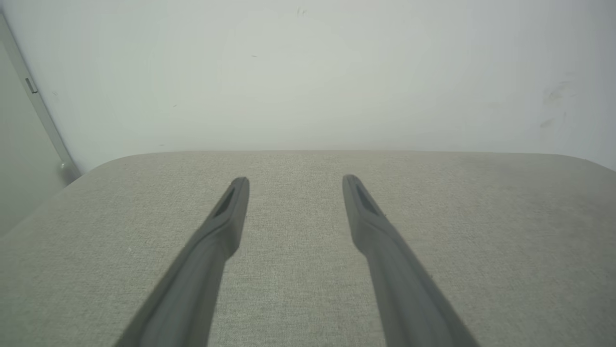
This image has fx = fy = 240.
Please identify which of the surface at (x=288, y=237) and the surface at (x=482, y=35) is nearest the camera.
the surface at (x=288, y=237)
Taking depth into account, what's the distance between the surface at (x=291, y=18) and the surface at (x=97, y=83)?
20.0 in
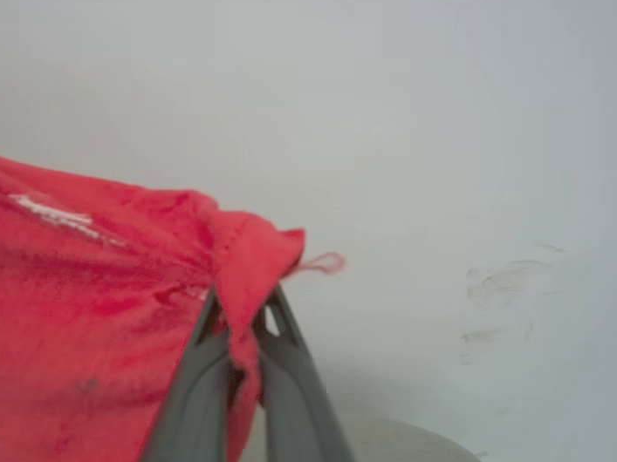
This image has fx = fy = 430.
Please identify which of the surface at (x=315, y=234) and the surface at (x=467, y=28) is nearest the camera.
the surface at (x=467, y=28)
Taking depth into account, what's the distance between the surface at (x=319, y=172) and the surface at (x=467, y=28)?
6.7 in
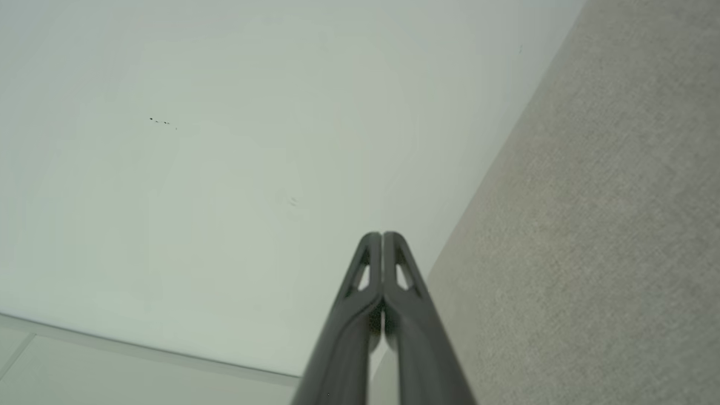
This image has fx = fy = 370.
Please identify which of the surface at (x=655, y=319) and the surface at (x=571, y=359) is nearest the camera.
the surface at (x=655, y=319)
Taking depth into account, what's the distance between the surface at (x=659, y=204) and the surface at (x=655, y=319)?
2.2 in
